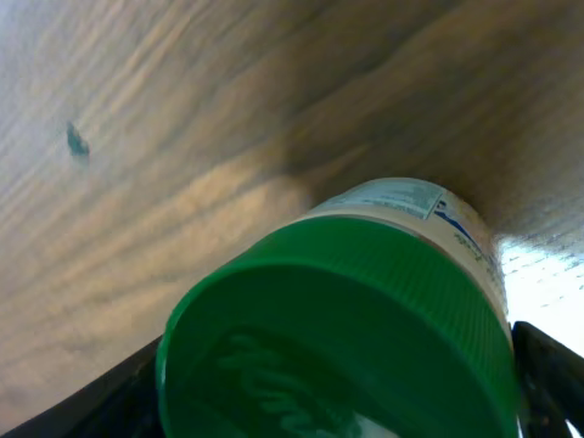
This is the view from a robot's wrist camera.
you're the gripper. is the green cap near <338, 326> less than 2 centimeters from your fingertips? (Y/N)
N
